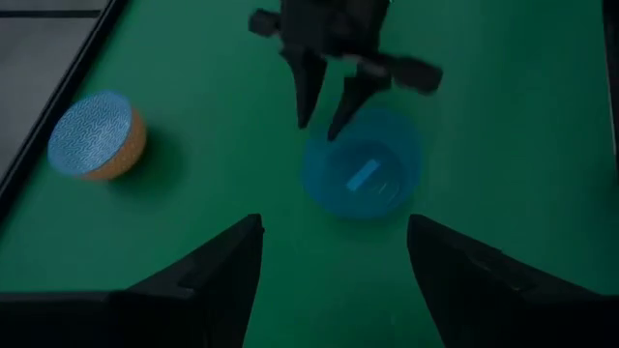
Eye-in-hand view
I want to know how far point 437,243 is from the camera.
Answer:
8.5 cm
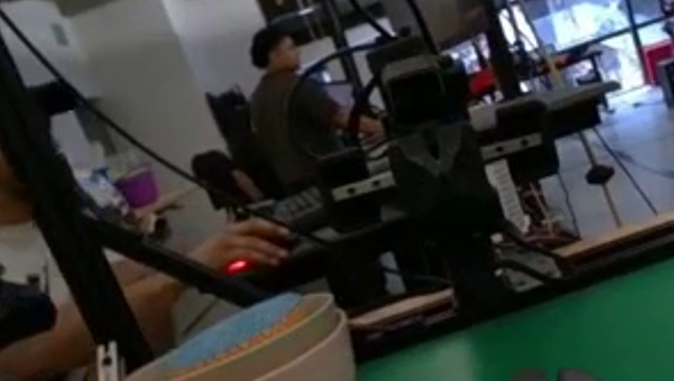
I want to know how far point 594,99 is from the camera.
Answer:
123.6 cm
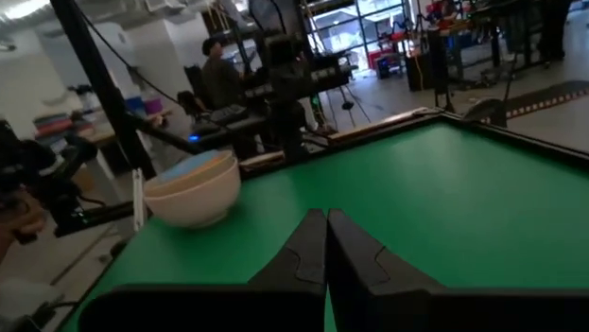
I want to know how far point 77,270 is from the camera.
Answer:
224.1 cm
